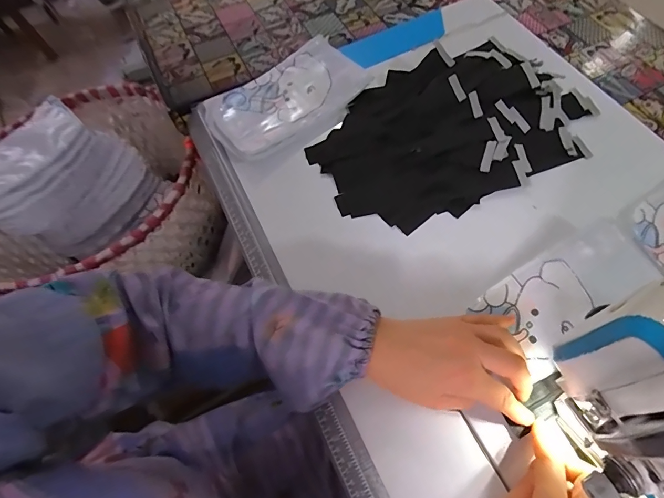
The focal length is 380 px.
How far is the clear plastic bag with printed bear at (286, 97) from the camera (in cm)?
53.6
